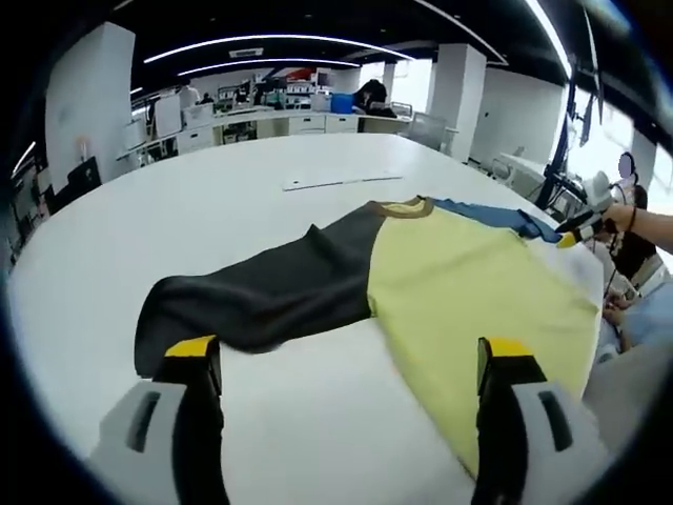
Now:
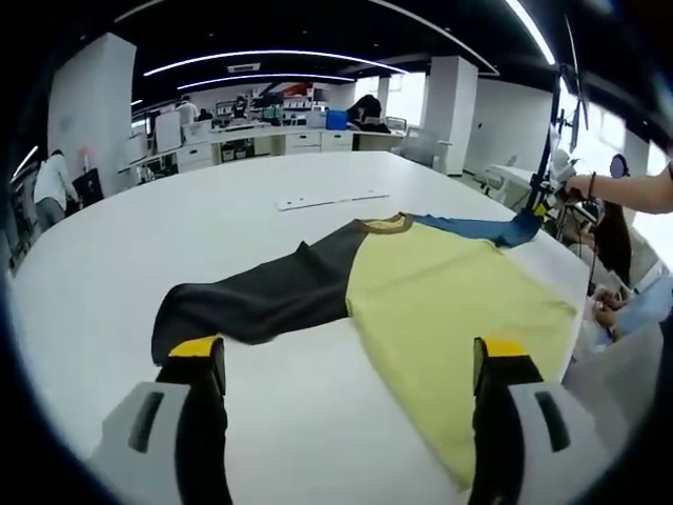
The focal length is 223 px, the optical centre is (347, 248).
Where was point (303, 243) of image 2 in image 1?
[313, 226]
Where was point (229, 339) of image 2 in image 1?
[225, 345]
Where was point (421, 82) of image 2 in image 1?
[427, 69]
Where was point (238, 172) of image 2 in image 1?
[240, 152]
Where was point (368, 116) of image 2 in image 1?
[374, 101]
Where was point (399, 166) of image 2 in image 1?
[410, 149]
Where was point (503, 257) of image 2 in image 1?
[527, 248]
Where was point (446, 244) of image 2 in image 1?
[469, 232]
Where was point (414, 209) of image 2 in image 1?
[432, 193]
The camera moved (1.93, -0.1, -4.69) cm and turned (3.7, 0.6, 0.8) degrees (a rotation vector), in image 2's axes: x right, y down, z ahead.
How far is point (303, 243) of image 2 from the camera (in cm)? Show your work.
Match in image 1: (313, 226)
Lens distortion: small
With the camera's turn undone = (313, 226) rotated by (-3.7, -0.6, -0.8) degrees = (311, 241)
Shift in x = 311 − 303 = 8 px, too small to triangulate
Depth ≈ 33.4 cm
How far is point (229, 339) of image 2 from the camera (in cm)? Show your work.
Match in image 1: (225, 345)
Lens distortion: too large to triangulate
Depth ≈ 20.2 cm
